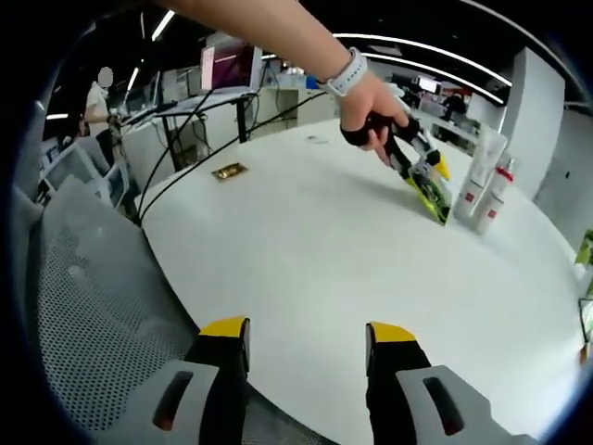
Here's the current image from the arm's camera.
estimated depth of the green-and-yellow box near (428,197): 280 mm
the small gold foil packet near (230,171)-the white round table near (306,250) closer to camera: The white round table
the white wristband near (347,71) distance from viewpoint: 152 mm
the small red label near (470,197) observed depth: 251 mm
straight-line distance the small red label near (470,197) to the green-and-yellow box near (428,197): 86 mm
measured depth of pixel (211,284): 181 mm
